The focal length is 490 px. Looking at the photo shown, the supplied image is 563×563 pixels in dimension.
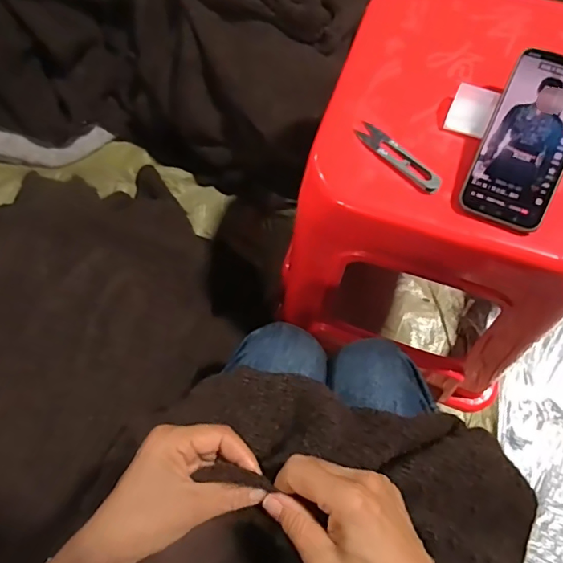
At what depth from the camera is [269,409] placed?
1.569 ft

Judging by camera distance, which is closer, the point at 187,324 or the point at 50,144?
the point at 187,324

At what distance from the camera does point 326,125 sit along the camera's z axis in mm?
501

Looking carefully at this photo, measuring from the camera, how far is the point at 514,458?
0.85 meters

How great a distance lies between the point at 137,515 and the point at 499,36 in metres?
0.56

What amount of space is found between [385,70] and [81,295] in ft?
1.55

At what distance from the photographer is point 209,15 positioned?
2.740 feet

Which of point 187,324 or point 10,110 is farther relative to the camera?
point 10,110

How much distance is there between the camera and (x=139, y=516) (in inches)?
12.54

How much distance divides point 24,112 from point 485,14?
91.9 cm

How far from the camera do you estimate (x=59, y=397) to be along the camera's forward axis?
2.101ft

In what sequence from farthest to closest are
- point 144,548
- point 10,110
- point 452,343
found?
point 10,110 > point 452,343 > point 144,548

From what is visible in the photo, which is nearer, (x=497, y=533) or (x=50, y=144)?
(x=497, y=533)

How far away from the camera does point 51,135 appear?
1082 millimetres

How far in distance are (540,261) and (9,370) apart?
63.0cm

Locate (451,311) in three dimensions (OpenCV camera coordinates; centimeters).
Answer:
(32.1, 5.8, 92.2)

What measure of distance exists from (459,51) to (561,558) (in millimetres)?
799

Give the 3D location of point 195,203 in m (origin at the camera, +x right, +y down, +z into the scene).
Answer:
(-0.181, -0.161, 1.043)

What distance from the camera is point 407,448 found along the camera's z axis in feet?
1.40

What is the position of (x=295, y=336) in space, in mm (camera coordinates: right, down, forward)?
(16, 64, 561)

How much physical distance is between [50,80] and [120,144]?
179 millimetres

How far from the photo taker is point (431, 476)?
0.42m

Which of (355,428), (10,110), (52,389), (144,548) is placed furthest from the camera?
(10,110)
